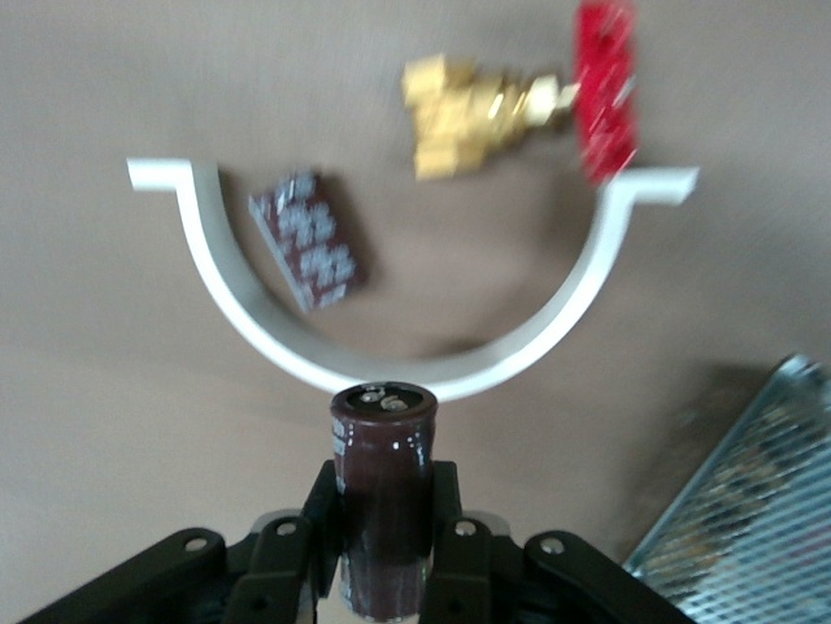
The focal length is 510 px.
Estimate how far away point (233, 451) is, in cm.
25.3
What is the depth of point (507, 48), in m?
0.174
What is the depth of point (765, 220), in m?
0.180
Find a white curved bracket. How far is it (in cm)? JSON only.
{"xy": [275, 332], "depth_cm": 20.8}
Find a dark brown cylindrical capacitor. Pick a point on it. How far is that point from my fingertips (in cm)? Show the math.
Where the fingertips would meet: pixel (388, 508), depth: about 16.4 cm
Dark brown cylindrical capacitor: pixel (382, 421), depth: about 13.0 cm
Ahead = object depth - fingertip depth = 13.0 - 16.4 = -3.4 cm
Right of the fingertips: about 0.1 cm
Down from the fingertips: about -3.5 cm
Total distance = sqrt(ahead^2 + right^2 + down^2) = sqrt((-3.4)^2 + 0.1^2 + (-3.5)^2) = 4.9 cm
